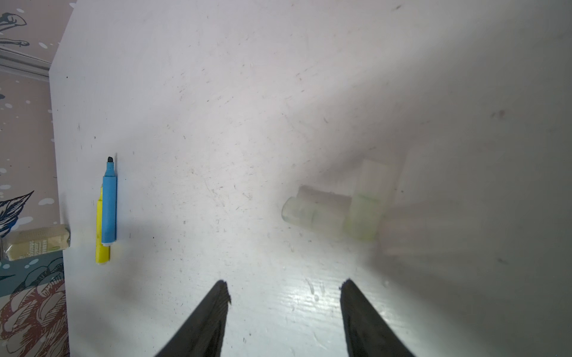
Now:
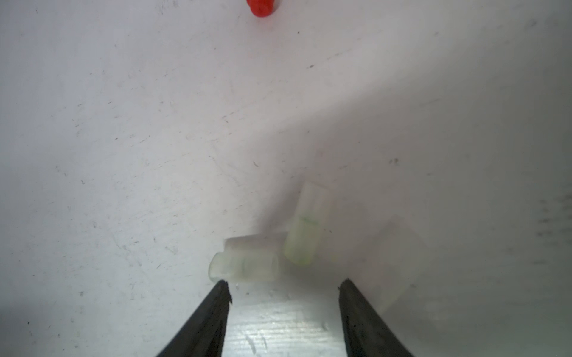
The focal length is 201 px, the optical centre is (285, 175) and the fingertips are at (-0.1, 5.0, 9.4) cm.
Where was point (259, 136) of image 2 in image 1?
[331, 92]
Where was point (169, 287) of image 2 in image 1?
[244, 226]
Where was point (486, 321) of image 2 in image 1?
out of view
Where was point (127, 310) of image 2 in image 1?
[214, 239]
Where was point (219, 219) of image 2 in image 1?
[288, 172]
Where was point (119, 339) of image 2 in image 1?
[209, 259]
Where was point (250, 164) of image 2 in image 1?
[320, 120]
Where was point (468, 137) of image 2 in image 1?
out of view
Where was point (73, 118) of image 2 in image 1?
[178, 85]
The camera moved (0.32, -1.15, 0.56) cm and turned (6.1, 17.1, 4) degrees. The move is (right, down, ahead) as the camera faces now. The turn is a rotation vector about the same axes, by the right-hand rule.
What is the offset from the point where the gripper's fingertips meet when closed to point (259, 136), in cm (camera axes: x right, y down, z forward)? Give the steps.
Match in image 1: (331, 92)
Lens distortion: small, but non-square pixels can throw off triangulation
Depth by eye ≈ 11.5 cm
Right of the camera = (x − centre x) × depth / focal length = (259 − 285) × 11.5 / 201 = -1.5 cm
Down from the camera = (y − centre y) × depth / focal length = (136 − 175) × 11.5 / 201 = -2.2 cm
Offset = (right, down, depth) − fingertips = (-1.5, -2.2, 11.5) − (-0.1, 5.0, 9.4) = (-1.4, -7.2, 2.1) cm
Is that point where the fingertips would close? no
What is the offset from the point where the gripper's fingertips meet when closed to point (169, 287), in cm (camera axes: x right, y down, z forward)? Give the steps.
Match in image 1: (244, 226)
Lens distortion: small, but non-square pixels can throw off triangulation
Depth by eye ≈ 12.9 cm
Right of the camera ≈ -7.5 cm
Down from the camera ≈ 6.8 cm
Offset = (right, down, depth) − fingertips = (-7.5, 6.8, 12.9) − (-0.1, 5.0, 9.4) = (-7.4, 1.8, 3.5) cm
Is that point where the fingertips would close? no
